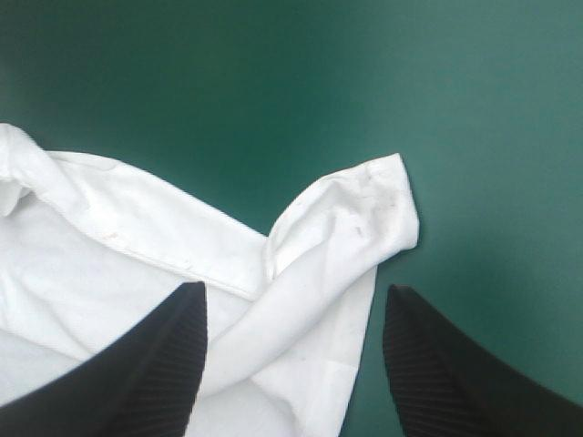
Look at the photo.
Q1. How far is the cloth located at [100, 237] beyond where the jaws currently end, along the gripper axis? Answer in inches. Just the number.
A1. 8.8

Q2. Relative to the gripper, how far over to the left or right is the cloth? Answer in inches. Just the number. Use signs: + is left.
A2. 6.1

